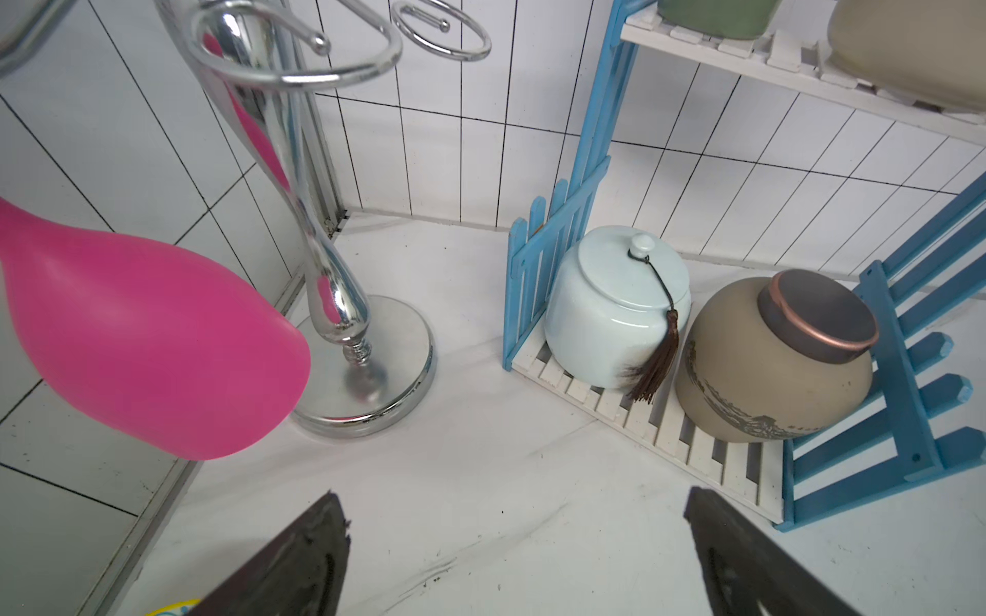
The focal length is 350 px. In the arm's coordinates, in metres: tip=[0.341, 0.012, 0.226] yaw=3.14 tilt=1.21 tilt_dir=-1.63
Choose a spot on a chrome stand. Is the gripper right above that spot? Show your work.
Chrome stand: at (368, 362)
Where the gripper would land: (467, 592)
Error right in the image ≈ -0.109 m
Error up in the image ≈ 0.164 m
Image right, in the arm's axes = (cos(yaw), sin(yaw)) = (cos(3.14), sin(3.14)) = (-1.000, 0.002)
Image up, in the arm's axes = (-sin(yaw), cos(yaw)) = (-0.002, -1.000)
Move = error right × image right + error up × image up = -0.109 × (-1.000, 0.002) + 0.164 × (-0.002, -1.000) = (0.109, -0.164) m
New position = tip + move = (0.341, 0.012) + (0.109, -0.164) = (0.450, -0.152) m
Distance to move = √(0.109² + (-0.164)²) = 0.197 m
Lined up (within 0.02 m)? 0.197 ≥ 0.02, so no
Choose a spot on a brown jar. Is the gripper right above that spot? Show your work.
Brown jar: at (769, 373)
Where the gripper would land: (467, 592)
Error right in the image ≈ 0.204 m
Error up in the image ≈ 0.109 m
Image right, in the arm's axes = (cos(yaw), sin(yaw)) = (cos(3.14), sin(3.14)) = (-1.000, 0.002)
Image up, in the arm's axes = (-sin(yaw), cos(yaw)) = (-0.002, -1.000)
Move = error right × image right + error up × image up = 0.204 × (-1.000, 0.002) + 0.109 × (-0.002, -1.000) = (-0.204, -0.109) m
New position = tip + move = (0.341, 0.012) + (-0.204, -0.109) = (0.137, -0.097) m
Distance to move = √((-0.204)² + (-0.109)²) = 0.231 m
Lined up (within 0.02 m)? 0.231 ≥ 0.02, so no
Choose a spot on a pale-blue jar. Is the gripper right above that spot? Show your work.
Pale-blue jar: at (614, 313)
Where the gripper would land: (467, 592)
Error right in the image ≈ 0.103 m
Error up in the image ≈ 0.163 m
Image right, in the arm's axes = (cos(yaw), sin(yaw)) = (cos(3.14), sin(3.14)) = (-1.000, 0.002)
Image up, in the arm's axes = (-sin(yaw), cos(yaw)) = (-0.002, -1.000)
Move = error right × image right + error up × image up = 0.103 × (-1.000, 0.002) + 0.163 × (-0.002, -1.000) = (-0.103, -0.163) m
New position = tip + move = (0.341, 0.012) + (-0.103, -0.163) = (0.238, -0.151) m
Distance to move = √((-0.103)² + (-0.163)²) = 0.193 m
Lined up (within 0.02 m)? 0.193 ≥ 0.02, so no
